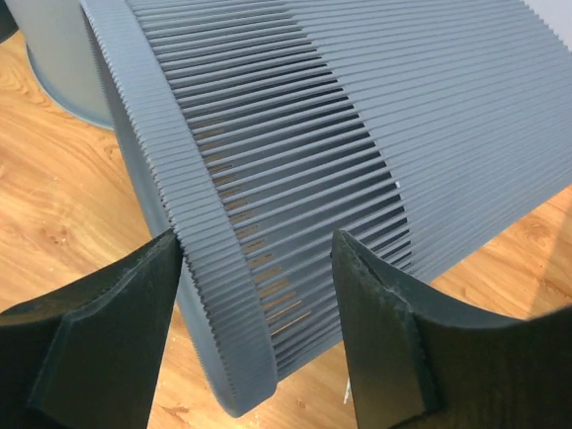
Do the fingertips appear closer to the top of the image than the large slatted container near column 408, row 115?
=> No.
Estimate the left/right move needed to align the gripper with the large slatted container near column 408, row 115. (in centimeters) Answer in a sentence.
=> That's 7.5 cm to the right.
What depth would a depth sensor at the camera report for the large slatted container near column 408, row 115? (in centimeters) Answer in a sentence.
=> I'd say 19.3 cm.
